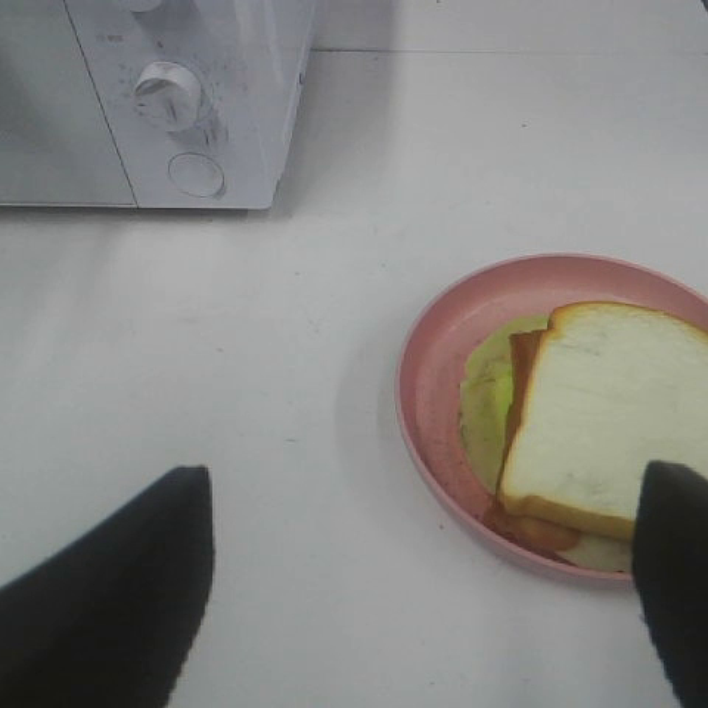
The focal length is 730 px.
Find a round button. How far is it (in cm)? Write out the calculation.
Location: (196, 173)
Opposite edges: (170, 175), (223, 175)
Apparent span = 223 - 170 = 53 px
True span: about 3.5 cm
Distance = focal length * true span / apparent span = 730 * 3.5 / 53 = 48.2 cm
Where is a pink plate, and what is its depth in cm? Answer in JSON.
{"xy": [505, 291], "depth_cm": 46.3}
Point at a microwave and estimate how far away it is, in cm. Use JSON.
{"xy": [148, 103], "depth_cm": 43.2}
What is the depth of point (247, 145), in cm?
47.3
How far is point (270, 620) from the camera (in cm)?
34.7
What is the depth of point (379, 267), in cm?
49.9
